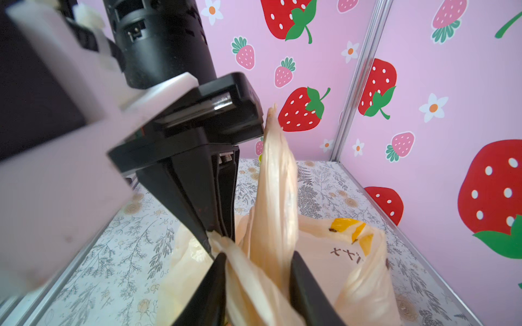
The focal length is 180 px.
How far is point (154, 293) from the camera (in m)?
0.315
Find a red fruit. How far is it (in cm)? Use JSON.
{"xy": [300, 117], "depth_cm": 73.3}
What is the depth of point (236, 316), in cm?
7.6
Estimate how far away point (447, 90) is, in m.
0.412
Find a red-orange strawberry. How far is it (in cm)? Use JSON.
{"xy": [379, 87], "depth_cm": 60.1}
